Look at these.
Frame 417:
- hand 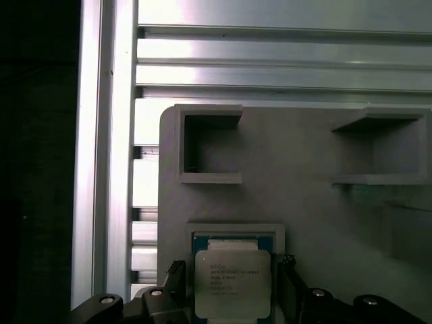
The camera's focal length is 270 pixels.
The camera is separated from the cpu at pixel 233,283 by 147 millimetres.
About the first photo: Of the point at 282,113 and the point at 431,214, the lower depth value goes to the point at 431,214.
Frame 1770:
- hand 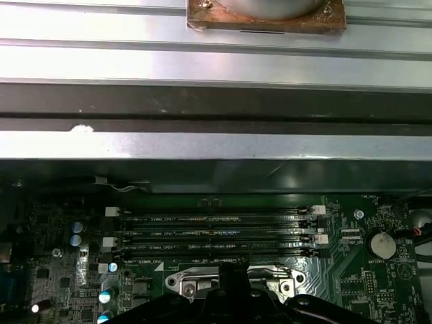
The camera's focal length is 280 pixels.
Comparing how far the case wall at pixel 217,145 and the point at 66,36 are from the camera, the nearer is the case wall at pixel 217,145.
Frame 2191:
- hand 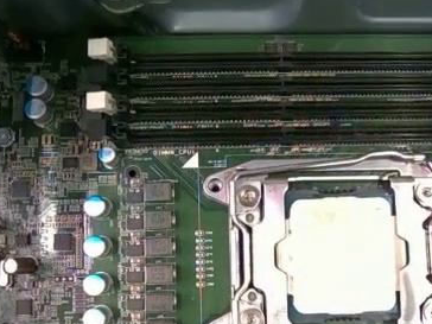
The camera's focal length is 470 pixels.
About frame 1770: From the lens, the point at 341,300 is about 205 millimetres away.
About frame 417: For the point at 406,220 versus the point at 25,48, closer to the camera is the point at 406,220.
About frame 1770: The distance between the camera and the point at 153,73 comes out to 256 millimetres.
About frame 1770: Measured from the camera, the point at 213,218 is 211 millimetres away.
